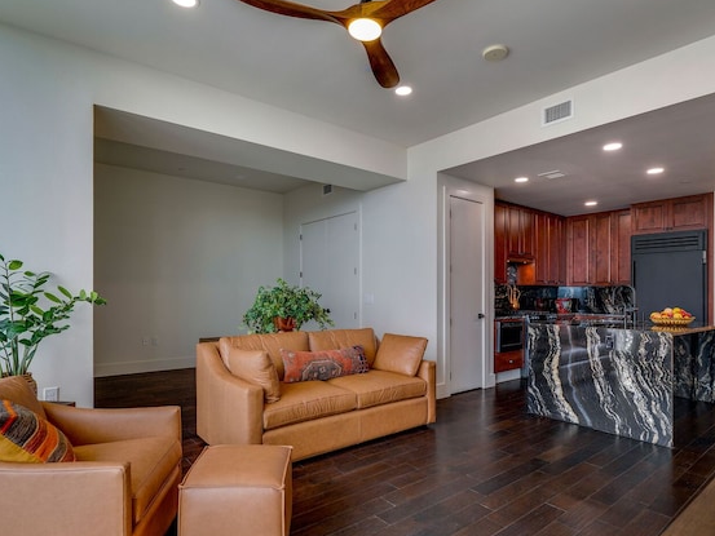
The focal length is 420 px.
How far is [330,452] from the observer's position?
321 centimetres

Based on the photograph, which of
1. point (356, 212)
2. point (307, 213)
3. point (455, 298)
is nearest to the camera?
point (455, 298)

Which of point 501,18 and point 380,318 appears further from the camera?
point 380,318

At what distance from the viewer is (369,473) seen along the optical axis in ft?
9.29

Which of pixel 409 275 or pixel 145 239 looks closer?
pixel 409 275

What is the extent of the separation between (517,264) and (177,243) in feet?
17.5

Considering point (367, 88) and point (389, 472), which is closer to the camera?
point (389, 472)

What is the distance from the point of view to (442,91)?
11.9ft

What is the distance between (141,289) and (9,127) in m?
3.69

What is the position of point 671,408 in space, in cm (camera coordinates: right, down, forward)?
(247, 111, 323)

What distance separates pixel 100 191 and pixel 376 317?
13.8ft

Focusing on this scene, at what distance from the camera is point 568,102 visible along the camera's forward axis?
354cm

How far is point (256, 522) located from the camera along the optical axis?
1.77 m

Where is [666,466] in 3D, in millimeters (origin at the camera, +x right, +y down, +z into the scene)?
(2165, 1396, 2863)

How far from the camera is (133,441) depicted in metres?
2.15

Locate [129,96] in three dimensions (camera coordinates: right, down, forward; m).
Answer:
(-1.74, -1.31, 3.26)

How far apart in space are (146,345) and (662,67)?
6.74 metres

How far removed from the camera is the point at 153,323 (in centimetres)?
631

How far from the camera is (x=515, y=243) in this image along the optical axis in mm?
6181

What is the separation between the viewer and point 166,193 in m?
6.49

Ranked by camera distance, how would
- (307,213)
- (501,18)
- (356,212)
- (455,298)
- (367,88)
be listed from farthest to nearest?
1. (307,213)
2. (356,212)
3. (455,298)
4. (367,88)
5. (501,18)

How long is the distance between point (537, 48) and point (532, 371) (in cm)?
287

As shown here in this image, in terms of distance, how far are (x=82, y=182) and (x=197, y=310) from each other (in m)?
3.91
